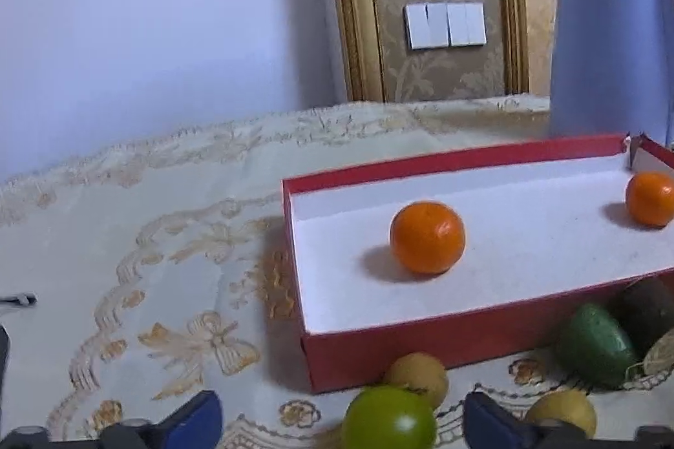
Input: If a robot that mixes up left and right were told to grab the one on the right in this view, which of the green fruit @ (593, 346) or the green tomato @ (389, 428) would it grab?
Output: the green tomato
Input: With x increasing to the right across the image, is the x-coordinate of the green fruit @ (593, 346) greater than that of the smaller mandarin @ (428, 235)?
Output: yes
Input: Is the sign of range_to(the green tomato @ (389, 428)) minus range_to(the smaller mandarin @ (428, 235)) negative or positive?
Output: negative
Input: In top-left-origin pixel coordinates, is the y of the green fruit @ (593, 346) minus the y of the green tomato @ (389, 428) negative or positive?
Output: negative
